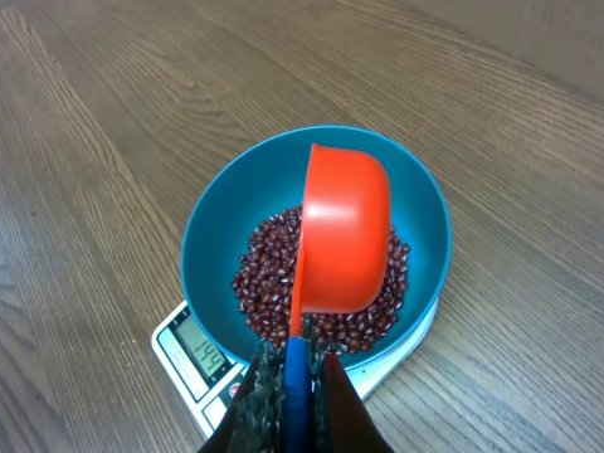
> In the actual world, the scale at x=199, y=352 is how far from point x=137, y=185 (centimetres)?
Around 21.2cm.
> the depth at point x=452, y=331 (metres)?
Around 0.300m.
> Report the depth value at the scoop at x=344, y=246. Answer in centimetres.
Around 12.8cm.
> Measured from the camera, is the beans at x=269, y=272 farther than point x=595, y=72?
No.
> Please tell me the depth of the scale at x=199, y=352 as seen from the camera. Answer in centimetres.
Around 32.0cm.
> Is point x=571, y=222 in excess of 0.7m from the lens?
No.
